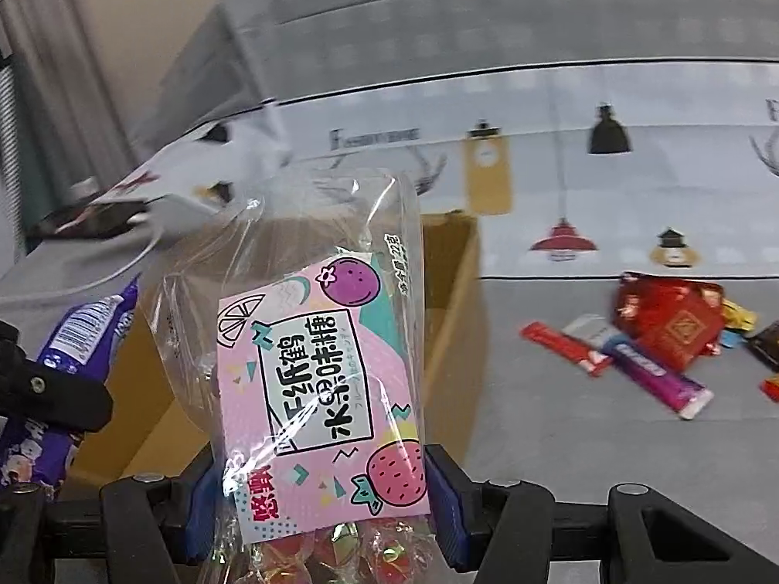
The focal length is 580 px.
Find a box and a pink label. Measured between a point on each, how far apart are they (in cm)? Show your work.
Box: pixel (151, 434), depth ≈ 50.8 cm
Pink label: pixel (314, 385), depth ≈ 12.7 cm
Gap across the image ≈ 18.5 cm
Depth gap = 50.8 − 12.7 = 38.1 cm
Straight-line distance = √(gap across the image² + depth gap²) = √(18.5² + 38.1²) = 42.4 cm
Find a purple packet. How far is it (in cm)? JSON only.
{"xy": [679, 392], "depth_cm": 42.0}
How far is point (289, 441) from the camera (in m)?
0.122
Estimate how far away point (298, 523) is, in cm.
11.4
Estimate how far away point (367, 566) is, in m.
0.109
